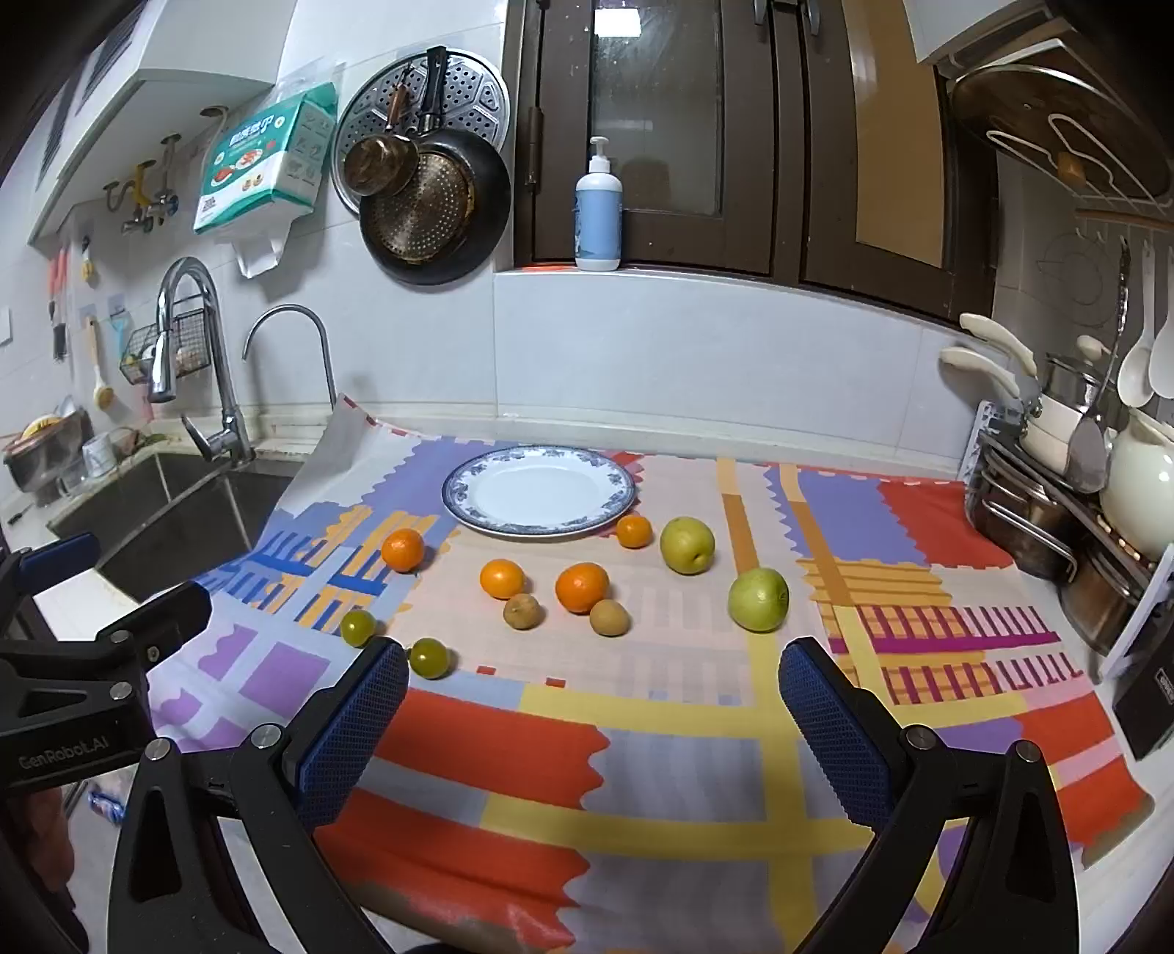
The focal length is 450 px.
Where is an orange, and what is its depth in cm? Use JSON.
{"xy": [580, 584], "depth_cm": 33.1}
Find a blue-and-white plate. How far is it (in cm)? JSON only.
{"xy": [536, 492], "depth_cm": 51.4}
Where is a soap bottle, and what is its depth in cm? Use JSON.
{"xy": [596, 194], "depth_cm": 45.8}
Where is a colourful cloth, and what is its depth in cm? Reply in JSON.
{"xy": [585, 793], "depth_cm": 21.5}
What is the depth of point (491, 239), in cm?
48.8
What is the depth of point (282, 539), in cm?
41.1
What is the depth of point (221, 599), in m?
0.316
